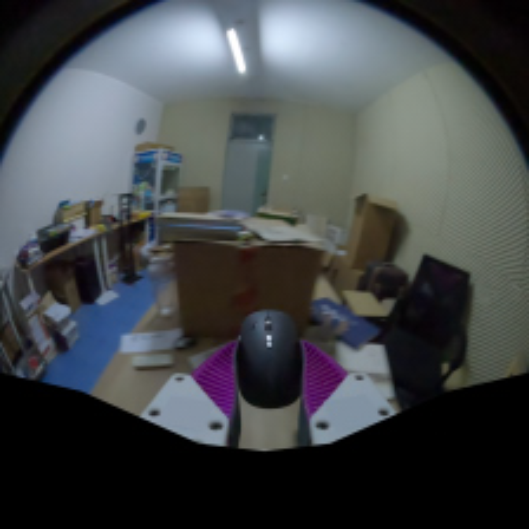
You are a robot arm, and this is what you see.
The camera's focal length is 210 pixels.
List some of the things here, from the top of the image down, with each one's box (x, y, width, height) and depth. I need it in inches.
large cardboard box: [177, 187, 33, 26], 117.1 in
large cardboard box: [347, 194, 50, 75], 73.5 in
white paper sheet: [241, 220, 80, 23], 23.9 in
large cardboard box: [175, 241, 146, 99], 21.3 in
clear plastic bottle: [149, 253, 28, 63], 23.8 in
large cardboard box: [328, 255, 36, 43], 93.2 in
white paper sheet: [97, 290, 21, 15], 73.4 in
dark blue book: [312, 298, 68, 52], 27.1 in
wooden desk: [92, 307, 208, 142], 13.7 in
white paper sheet: [120, 328, 62, 26], 21.4 in
white paper sheet: [335, 340, 55, 38], 21.2 in
white paper sheet: [189, 347, 33, 21], 19.7 in

